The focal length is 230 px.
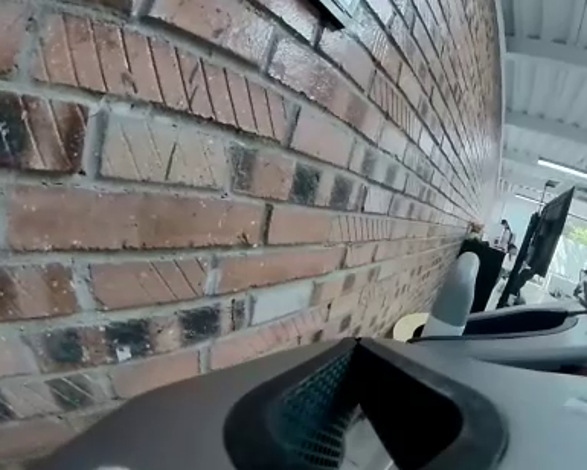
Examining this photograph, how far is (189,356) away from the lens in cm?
26.6

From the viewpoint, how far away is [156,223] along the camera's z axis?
0.662ft

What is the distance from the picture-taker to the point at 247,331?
12.57 inches

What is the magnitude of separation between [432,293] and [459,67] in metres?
1.315

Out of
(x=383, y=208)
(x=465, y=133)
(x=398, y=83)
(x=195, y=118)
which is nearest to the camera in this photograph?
(x=195, y=118)

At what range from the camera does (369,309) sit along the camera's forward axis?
1.972 ft

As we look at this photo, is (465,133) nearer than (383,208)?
No

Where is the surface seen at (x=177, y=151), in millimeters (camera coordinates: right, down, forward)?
(-102, -70, 193)

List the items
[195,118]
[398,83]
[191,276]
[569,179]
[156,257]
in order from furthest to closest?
[569,179] > [398,83] > [191,276] > [156,257] > [195,118]

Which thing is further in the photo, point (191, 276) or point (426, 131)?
point (426, 131)

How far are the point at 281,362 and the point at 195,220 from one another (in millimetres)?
177

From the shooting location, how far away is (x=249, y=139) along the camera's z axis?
0.230 m

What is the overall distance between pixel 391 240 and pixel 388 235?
3.1cm

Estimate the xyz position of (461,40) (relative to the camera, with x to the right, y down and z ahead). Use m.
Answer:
(0.483, -0.631, 0.462)

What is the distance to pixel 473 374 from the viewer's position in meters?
0.056

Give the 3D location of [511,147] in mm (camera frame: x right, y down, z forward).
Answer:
(3626, -1566, 2650)

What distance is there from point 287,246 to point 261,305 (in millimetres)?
91

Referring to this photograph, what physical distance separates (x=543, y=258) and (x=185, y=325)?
2276 mm

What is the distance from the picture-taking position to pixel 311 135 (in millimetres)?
275

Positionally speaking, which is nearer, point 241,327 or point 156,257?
point 156,257

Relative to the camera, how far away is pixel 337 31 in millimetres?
232

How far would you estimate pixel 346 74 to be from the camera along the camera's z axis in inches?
10.59

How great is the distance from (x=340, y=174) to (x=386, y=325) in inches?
27.00
